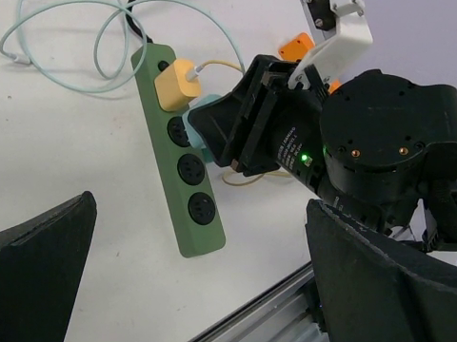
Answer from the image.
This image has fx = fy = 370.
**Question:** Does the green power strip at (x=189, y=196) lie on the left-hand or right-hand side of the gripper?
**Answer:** left

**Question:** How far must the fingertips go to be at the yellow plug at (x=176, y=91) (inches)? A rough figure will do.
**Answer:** 10

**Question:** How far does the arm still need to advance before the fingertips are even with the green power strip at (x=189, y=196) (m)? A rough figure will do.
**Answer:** 0.15

